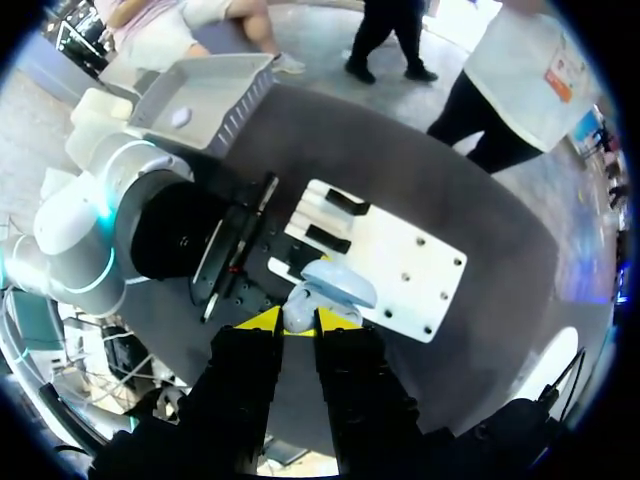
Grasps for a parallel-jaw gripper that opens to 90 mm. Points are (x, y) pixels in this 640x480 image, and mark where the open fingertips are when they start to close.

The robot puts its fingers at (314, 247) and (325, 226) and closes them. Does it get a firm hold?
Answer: Yes

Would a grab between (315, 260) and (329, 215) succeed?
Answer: Yes

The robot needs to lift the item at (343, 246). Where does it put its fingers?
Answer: [[321, 253], [334, 228]]

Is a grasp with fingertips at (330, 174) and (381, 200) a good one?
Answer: No

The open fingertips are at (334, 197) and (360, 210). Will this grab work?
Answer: No

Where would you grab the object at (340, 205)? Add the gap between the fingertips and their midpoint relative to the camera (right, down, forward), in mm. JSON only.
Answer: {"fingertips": [[320, 196], [374, 212]], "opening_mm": 83, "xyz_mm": [58, -42, 306]}

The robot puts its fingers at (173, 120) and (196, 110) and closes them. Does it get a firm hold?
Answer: Yes

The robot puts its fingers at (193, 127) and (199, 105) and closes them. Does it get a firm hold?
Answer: No

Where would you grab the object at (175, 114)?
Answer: [[177, 132], [191, 108]]

